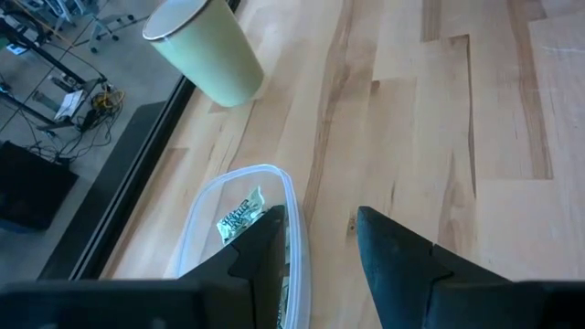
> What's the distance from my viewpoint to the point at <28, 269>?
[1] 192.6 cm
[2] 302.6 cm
1
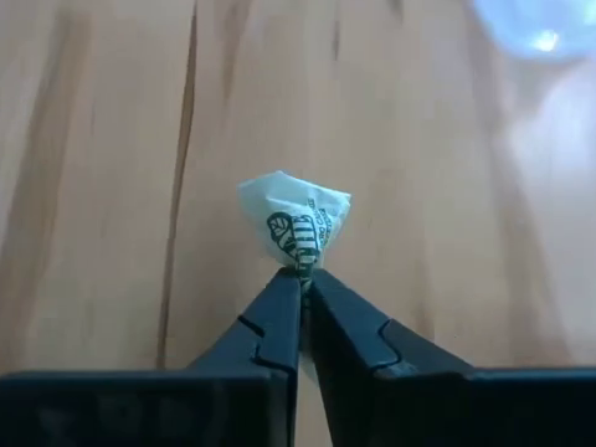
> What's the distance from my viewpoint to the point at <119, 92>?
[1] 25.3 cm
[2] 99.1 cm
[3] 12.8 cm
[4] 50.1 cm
3
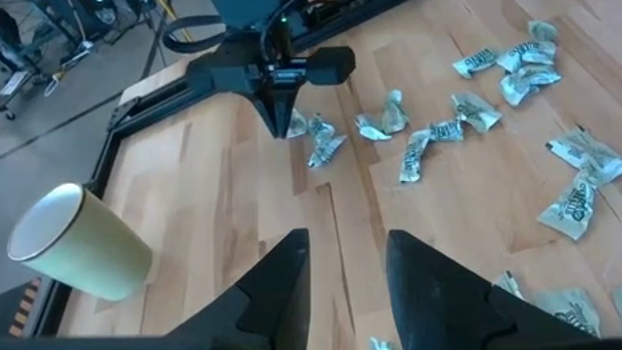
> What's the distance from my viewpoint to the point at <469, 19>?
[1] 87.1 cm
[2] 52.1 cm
2
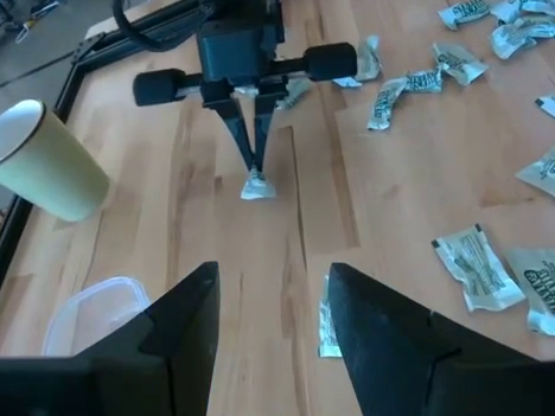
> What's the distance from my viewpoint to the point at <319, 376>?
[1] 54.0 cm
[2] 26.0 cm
2
